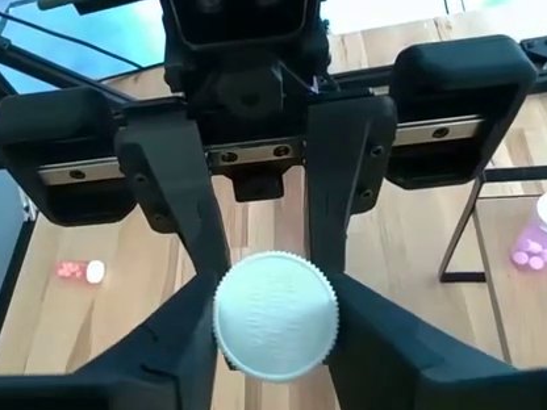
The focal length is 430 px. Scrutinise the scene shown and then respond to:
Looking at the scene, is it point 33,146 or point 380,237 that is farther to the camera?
point 380,237

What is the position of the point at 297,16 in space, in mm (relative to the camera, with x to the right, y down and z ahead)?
(7, -58, 133)

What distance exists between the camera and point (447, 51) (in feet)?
0.465

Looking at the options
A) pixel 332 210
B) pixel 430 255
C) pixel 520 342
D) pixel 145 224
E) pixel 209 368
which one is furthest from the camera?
pixel 145 224

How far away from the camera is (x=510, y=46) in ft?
0.471

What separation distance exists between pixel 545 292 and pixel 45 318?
500 millimetres

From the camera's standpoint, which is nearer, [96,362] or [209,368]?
[96,362]

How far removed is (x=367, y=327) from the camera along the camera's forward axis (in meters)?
0.077

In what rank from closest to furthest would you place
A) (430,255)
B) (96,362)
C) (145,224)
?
(96,362), (430,255), (145,224)

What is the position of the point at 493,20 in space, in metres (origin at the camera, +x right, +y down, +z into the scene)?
(0.306, -0.258, 0.630)

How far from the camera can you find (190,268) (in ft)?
1.631

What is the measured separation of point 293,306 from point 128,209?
0.343 feet

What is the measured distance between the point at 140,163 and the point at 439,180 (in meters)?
0.112

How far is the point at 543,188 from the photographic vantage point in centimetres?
32.5

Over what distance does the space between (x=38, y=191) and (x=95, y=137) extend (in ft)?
0.113

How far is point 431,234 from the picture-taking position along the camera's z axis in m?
0.476

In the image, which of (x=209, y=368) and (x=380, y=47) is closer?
(x=209, y=368)

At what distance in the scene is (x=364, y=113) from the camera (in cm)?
13.8

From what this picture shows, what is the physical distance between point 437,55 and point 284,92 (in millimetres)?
49

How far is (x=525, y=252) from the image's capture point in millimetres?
296

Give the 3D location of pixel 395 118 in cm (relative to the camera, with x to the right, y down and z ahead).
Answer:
(3.8, -2.7, 14.1)

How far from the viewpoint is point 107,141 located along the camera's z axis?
14.4 cm

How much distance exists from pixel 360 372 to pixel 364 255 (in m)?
0.404
